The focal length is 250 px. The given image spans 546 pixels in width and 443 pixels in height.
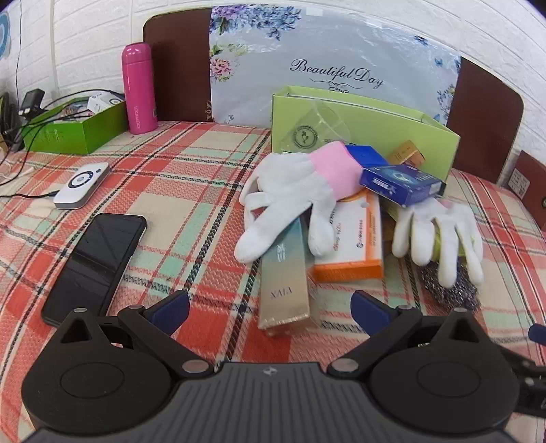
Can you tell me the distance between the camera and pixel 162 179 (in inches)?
12.38

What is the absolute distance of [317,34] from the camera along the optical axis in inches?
13.53

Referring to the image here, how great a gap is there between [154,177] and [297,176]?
20.1 centimetres

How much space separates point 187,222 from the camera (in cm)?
26.0

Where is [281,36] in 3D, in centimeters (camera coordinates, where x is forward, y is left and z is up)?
(35.6, -2.2, 34.7)

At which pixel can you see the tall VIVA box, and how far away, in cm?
[285, 283], 18.0 cm

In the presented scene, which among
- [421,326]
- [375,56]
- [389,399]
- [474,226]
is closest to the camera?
[389,399]

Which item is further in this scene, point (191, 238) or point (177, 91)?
point (177, 91)

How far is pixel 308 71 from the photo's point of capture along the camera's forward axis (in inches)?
15.58

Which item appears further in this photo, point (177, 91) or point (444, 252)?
point (177, 91)

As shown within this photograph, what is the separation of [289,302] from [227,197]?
0.17 metres

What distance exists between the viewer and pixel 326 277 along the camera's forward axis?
0.20 m

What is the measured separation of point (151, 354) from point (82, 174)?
349mm

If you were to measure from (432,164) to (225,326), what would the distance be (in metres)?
0.35

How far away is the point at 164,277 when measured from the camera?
0.21 metres

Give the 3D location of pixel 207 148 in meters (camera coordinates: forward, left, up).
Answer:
(0.382, 0.099, 0.131)

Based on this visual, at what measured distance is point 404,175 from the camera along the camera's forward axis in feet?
0.76

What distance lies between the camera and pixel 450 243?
0.18 meters
